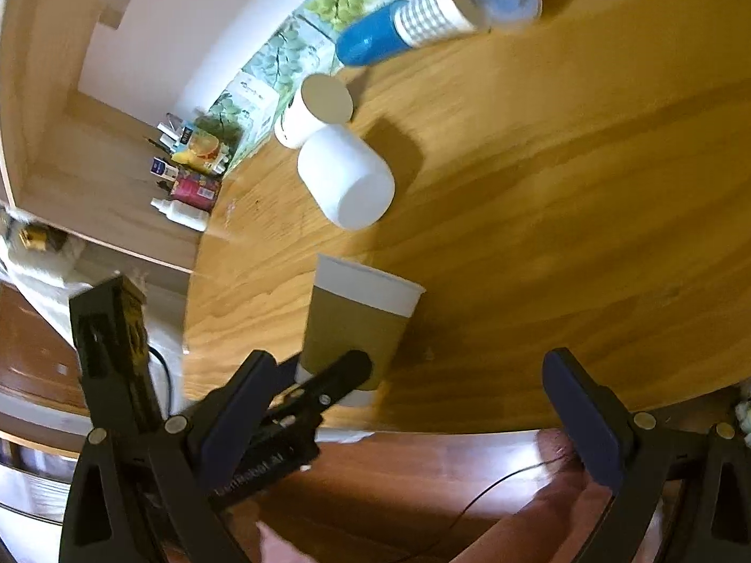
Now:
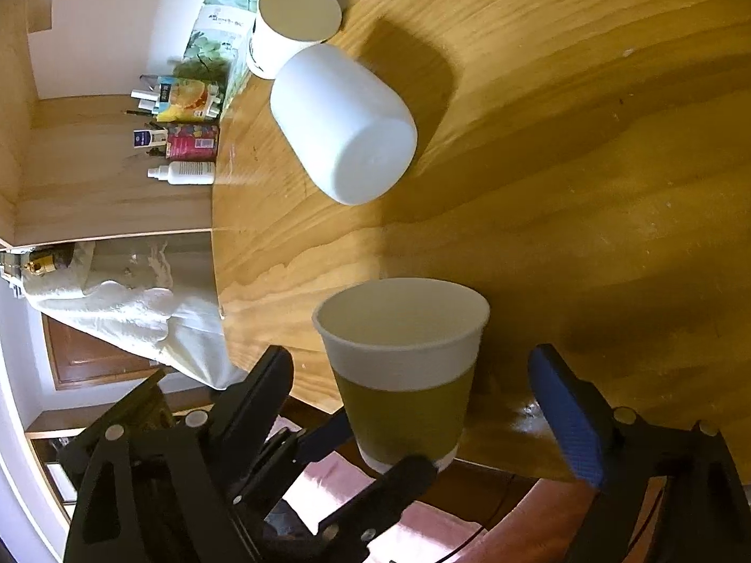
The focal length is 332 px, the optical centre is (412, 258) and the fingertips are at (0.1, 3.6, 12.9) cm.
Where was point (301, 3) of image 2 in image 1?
[329, 95]
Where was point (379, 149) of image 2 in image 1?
[372, 193]
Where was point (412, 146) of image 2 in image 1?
[390, 197]
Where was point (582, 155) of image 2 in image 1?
[491, 199]
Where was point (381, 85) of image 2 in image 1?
[377, 155]
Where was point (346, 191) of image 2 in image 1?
[345, 219]
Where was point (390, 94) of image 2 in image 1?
[383, 161]
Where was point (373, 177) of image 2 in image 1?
[364, 213]
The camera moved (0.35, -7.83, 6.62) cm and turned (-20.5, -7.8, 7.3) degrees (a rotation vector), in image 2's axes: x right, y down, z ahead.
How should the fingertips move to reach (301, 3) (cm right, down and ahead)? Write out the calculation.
Match in image 1: (329, 95)
Lens distortion: too large to triangulate
Depth by eye ≈ 19.2 cm
Right of the camera ≈ -8.8 cm
Down from the camera ≈ -20.1 cm
Offset = (right, down, depth) − fingertips = (-8.8, -20.1, 19.2) − (0.1, 3.6, 12.9) = (-8.9, -23.7, 6.3) cm
Between the fingers? no
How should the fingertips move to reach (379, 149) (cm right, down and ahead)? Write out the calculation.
Match in image 1: (372, 193)
Lens distortion: small
Corrected for the turn = (372, 193) rotated by (20.5, 7.8, -7.3) degrees = (398, 59)
Parallax in y = 59 − 149 = -90 px
Pixels from centre = 59 − 258 = -199 px
Depth = (focal length × move down − pixels from centre × move ahead) ÷ parallax = (332 × (-7.83) − (-199) × 6.62) ÷ (-90) = (-2599.56 − (-1317.38)) ÷ (-90) = -1282.18 ÷ (-90) = 14.2 cm
Right of the camera ≈ -1.5 cm
Down from the camera ≈ -4.9 cm
Offset = (right, down, depth) − fingertips = (-1.5, -4.9, 14.2) − (0.1, 3.6, 12.9) = (-1.6, -8.5, 1.3) cm
Between the fingers? no
